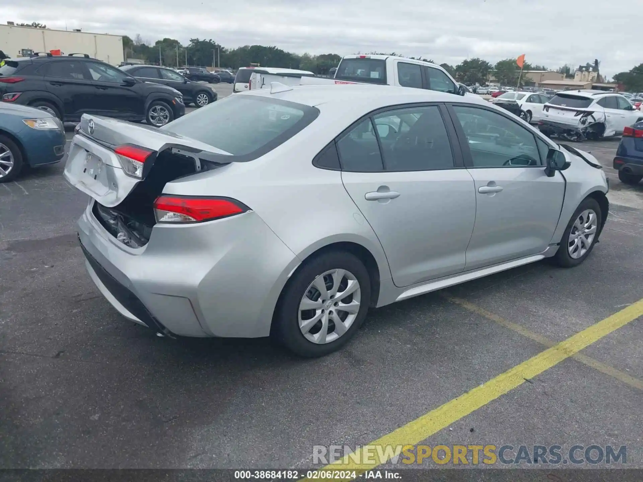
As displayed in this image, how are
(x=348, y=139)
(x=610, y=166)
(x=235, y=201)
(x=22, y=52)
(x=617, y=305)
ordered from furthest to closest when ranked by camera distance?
1. (x=22, y=52)
2. (x=610, y=166)
3. (x=617, y=305)
4. (x=348, y=139)
5. (x=235, y=201)

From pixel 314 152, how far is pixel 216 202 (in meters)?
0.71

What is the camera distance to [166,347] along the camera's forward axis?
337cm

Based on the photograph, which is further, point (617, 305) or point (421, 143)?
point (617, 305)

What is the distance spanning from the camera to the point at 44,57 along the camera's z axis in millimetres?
11156

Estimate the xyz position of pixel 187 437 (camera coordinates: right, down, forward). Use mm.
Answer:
(-656, 962, 2578)

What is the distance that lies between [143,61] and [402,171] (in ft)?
261

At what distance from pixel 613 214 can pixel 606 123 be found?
10.8 m

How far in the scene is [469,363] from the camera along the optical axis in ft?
11.0

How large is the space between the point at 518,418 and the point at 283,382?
1306 mm

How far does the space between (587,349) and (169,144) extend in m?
3.01

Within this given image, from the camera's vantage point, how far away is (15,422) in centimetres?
262

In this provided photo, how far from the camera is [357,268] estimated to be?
3246 mm

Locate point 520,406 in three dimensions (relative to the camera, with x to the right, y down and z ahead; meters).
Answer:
(1.11, 0.92, 2.94)

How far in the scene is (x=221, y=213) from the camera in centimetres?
270

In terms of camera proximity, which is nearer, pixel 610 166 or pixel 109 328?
pixel 109 328

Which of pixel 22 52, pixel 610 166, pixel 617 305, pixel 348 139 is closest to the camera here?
pixel 348 139

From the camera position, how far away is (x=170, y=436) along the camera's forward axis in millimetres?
2574

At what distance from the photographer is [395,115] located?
3.55 metres

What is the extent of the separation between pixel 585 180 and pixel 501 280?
1190 mm

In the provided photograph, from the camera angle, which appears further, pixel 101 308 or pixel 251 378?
pixel 101 308

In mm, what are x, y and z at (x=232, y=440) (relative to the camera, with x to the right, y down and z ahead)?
(-436, 975, 2574)

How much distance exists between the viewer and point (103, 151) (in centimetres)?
301
